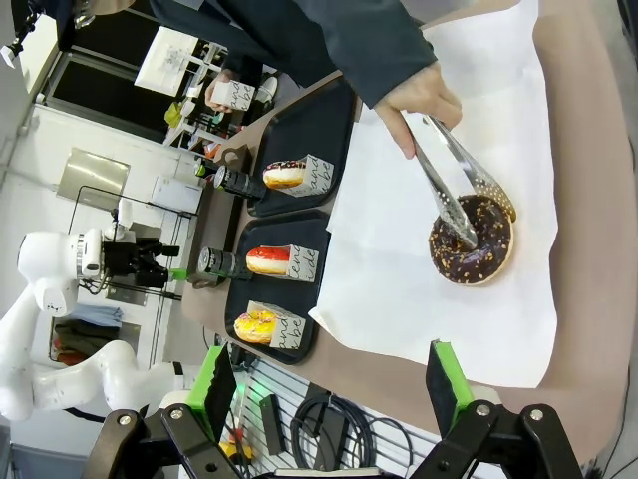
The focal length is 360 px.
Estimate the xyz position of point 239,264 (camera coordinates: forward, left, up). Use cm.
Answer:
(79.6, 17.9, -4.1)

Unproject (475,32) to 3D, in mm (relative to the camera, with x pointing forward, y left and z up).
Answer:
(388, -205, 283)

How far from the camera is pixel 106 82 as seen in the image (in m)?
3.393

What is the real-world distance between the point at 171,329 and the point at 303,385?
351.5 centimetres

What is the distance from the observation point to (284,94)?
308.6cm

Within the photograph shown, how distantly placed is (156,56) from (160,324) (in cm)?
279.6

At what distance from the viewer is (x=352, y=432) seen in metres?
0.640

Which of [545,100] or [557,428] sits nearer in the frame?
[557,428]

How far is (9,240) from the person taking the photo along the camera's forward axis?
2.834 meters

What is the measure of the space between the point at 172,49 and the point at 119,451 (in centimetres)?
318.1

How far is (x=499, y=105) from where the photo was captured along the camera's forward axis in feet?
1.167

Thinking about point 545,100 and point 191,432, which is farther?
point 545,100

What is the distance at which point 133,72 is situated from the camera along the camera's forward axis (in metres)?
3.559

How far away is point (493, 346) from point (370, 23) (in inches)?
13.08

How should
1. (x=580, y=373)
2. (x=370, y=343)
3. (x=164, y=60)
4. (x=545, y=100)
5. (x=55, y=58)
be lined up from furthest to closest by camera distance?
(x=55, y=58) > (x=164, y=60) > (x=370, y=343) > (x=545, y=100) > (x=580, y=373)

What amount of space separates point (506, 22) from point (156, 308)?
407.0 centimetres

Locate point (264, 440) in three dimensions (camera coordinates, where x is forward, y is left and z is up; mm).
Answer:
(850, 145, -510)

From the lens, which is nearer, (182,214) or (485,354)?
(485,354)

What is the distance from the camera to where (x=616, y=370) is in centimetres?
22.0

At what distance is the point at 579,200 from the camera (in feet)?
0.920

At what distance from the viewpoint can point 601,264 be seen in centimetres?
25.3

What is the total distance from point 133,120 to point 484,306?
430.5 cm

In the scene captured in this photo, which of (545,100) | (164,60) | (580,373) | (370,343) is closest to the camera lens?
(580,373)
